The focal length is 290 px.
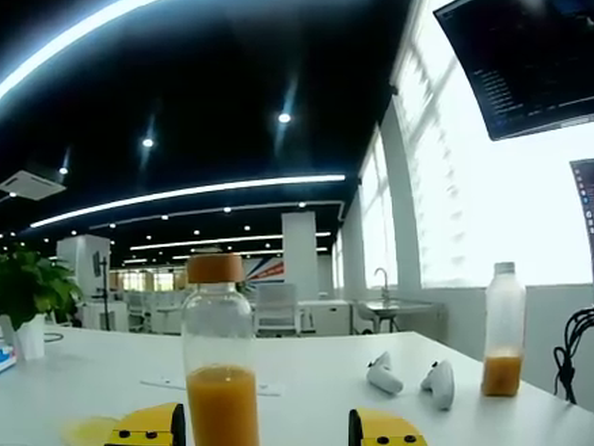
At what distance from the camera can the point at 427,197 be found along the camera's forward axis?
188.0 centimetres

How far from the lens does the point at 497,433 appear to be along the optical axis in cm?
21.6

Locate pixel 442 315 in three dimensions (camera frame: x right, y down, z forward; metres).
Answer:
(0.928, 0.539, 1.574)

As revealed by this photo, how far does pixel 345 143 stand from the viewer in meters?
3.813

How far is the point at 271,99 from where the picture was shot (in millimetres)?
2935

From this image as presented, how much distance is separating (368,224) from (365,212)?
0.227m

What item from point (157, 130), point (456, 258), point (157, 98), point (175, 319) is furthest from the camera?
point (175, 319)

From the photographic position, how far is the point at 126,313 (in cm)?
403.4

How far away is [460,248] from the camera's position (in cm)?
142.7

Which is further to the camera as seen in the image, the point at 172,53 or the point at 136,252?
the point at 136,252

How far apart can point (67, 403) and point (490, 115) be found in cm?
89.0

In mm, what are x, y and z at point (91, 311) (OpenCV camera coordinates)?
(-2956, 1158, 3221)

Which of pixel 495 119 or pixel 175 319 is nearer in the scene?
pixel 495 119

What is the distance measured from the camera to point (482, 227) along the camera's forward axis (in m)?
1.198

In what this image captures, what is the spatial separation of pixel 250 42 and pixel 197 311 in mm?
2570

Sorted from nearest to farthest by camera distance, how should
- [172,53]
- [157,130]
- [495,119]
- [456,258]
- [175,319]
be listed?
[495,119], [456,258], [172,53], [157,130], [175,319]

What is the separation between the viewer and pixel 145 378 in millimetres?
477

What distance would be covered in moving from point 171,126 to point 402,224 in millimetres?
2761

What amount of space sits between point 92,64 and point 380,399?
3.076 metres

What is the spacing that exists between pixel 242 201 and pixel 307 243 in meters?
1.313

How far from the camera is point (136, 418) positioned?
0.225 feet

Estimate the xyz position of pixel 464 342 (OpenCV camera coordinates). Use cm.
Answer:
(91.4, 59.1, 125.2)

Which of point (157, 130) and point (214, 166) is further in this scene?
point (214, 166)
